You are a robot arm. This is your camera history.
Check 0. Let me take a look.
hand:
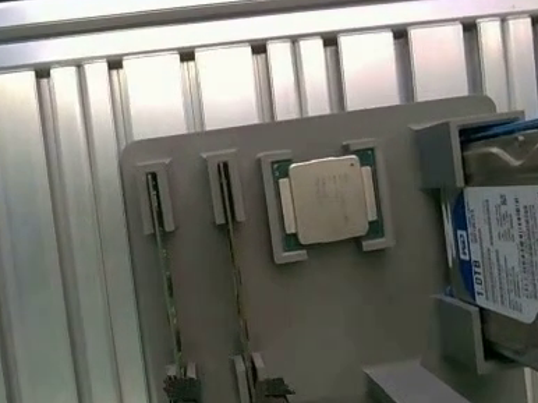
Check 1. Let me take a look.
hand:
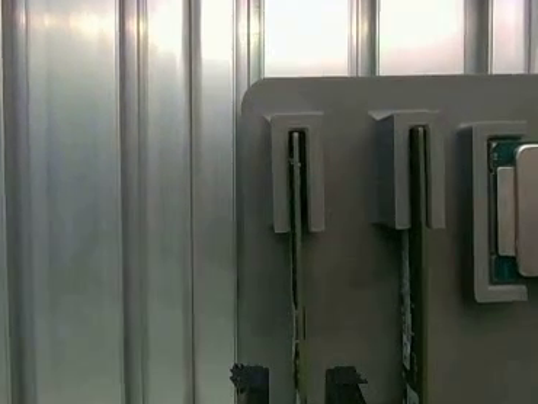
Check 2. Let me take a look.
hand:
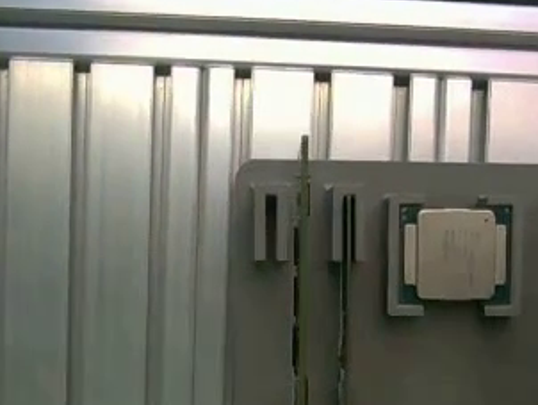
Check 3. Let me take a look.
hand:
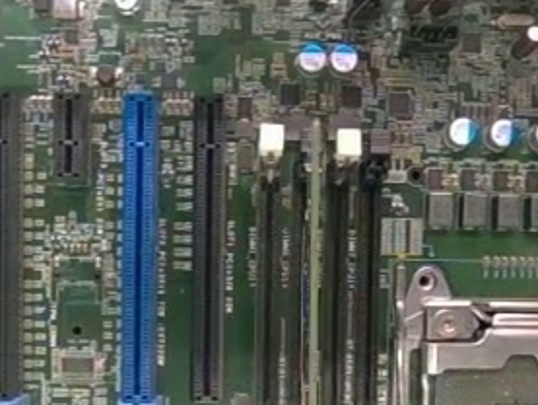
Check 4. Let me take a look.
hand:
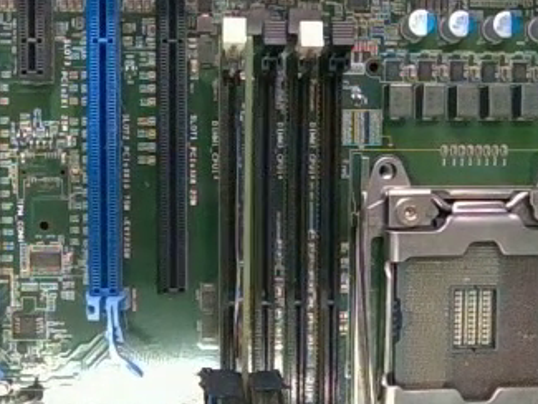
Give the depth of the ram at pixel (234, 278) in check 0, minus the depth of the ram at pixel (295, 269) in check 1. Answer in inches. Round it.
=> 5 inches
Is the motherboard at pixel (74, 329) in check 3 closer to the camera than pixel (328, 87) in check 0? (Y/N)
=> Y
